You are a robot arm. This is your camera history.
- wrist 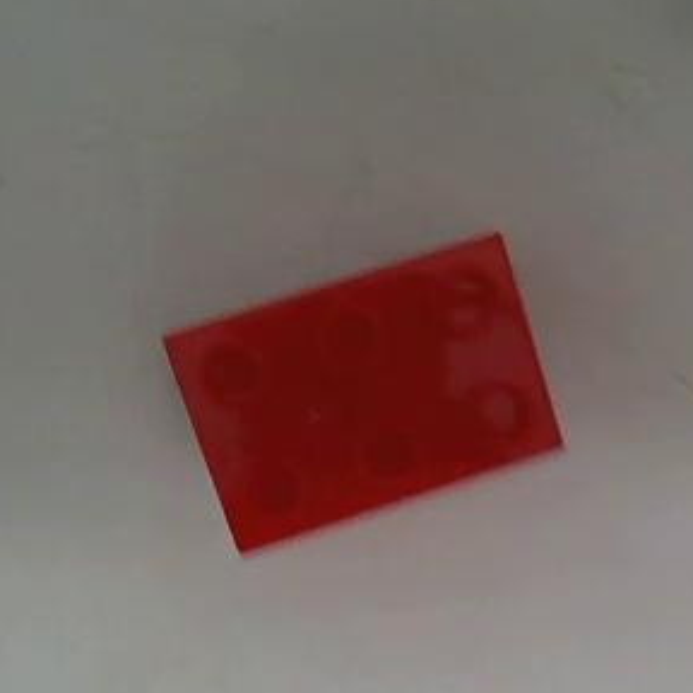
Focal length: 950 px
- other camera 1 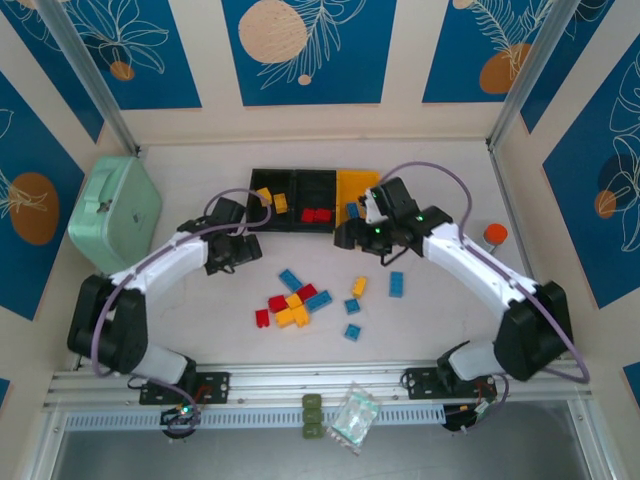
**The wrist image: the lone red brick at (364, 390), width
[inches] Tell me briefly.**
The lone red brick at (364, 390): about 1.2 in.

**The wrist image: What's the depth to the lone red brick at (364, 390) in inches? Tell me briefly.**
Somewhere near 5.0 in.

